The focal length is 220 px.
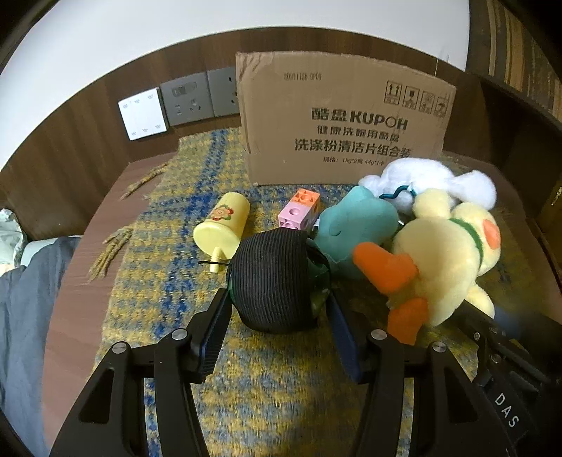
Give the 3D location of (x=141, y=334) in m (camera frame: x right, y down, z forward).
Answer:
(-0.112, 0.079, 0.138)

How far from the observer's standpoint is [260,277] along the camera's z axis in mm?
98

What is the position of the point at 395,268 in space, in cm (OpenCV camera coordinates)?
(6.1, 1.6, 10.1)

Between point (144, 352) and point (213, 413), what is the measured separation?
0.270 ft

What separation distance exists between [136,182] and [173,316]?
0.27 meters

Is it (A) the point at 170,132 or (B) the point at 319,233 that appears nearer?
(B) the point at 319,233

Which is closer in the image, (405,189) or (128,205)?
(405,189)

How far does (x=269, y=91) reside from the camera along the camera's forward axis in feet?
0.52

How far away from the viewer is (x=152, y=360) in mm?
61

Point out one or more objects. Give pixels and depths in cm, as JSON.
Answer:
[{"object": "cardboard box", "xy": [337, 119], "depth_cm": 17.9}, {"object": "yellow-and-blue mat", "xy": [267, 379], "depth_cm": 12.1}]

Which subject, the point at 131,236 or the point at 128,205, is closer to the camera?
the point at 131,236

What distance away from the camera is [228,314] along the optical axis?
0.11m

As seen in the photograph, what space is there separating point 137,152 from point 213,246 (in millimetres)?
338

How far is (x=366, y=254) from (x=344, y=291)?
6.0 cm

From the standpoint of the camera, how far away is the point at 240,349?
13.5 cm

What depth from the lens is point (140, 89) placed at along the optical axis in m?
0.25

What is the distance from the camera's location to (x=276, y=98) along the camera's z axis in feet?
0.54

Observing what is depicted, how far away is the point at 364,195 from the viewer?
149 mm
